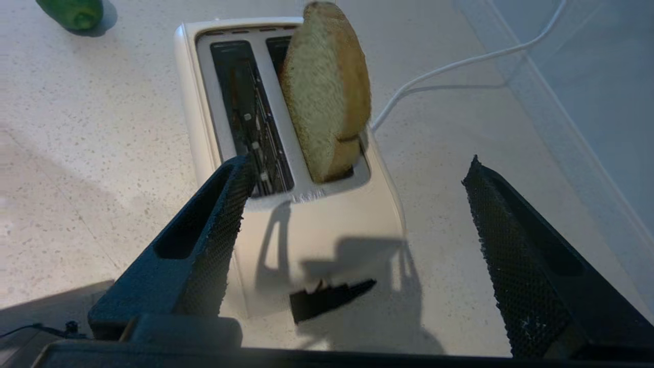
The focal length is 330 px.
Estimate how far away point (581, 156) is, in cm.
46.8
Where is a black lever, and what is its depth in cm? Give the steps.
Pixel: (327, 299)
Edges: (291, 310), (372, 279)
Size in the image = √((372 − 291)² + (310 − 279)²) = 87 px
Physical size ≈ 5.8 cm
Distance from the camera = focal length × physical size ÷ size in the image = 330 × 5.8 ÷ 87 = 22.0 cm
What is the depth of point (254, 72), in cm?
24.2
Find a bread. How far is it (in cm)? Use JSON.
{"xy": [327, 92], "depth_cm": 18.7}
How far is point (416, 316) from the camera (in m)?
0.360
